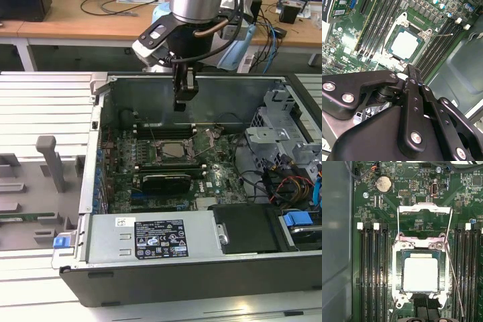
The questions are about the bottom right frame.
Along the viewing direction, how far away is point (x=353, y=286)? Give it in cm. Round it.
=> 30
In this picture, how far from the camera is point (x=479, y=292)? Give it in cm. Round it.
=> 28
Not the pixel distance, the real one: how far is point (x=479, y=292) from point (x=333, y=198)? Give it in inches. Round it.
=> 8
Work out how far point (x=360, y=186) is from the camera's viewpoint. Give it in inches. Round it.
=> 11
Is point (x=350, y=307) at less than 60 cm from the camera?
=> yes
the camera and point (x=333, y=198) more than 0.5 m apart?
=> no
